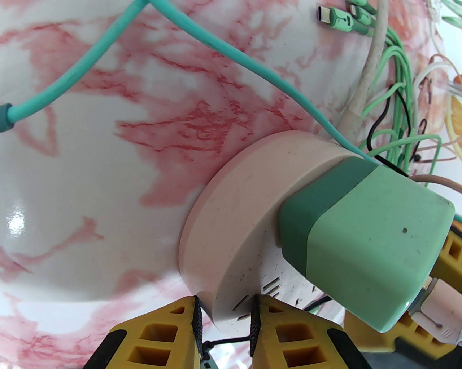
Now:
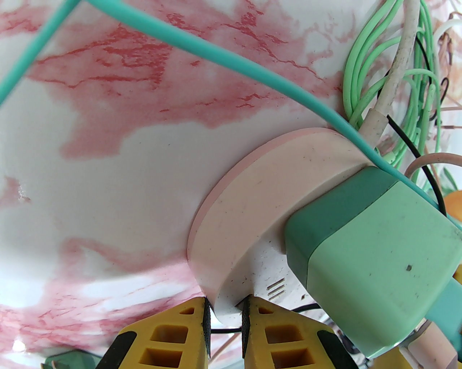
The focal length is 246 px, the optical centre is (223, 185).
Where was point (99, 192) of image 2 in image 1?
[164, 233]
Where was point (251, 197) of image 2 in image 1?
moved
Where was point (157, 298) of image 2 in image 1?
hidden
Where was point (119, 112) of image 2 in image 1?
[190, 174]
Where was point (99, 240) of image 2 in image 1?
[155, 271]
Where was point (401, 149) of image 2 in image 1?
hidden
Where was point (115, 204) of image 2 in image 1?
[174, 243]
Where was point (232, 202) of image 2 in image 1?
moved
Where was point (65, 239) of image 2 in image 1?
[126, 271]
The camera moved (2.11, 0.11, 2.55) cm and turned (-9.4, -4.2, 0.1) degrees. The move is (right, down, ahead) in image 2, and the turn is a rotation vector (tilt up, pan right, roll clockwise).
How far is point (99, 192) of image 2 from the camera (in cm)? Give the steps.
Same point in image 1: (164, 233)
Lens distortion: too large to triangulate
Estimated depth ≈ 6.5 cm
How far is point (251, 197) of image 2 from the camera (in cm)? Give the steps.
Same point in image 1: it moved, so can't triangulate
Estimated depth ≈ 7.4 cm
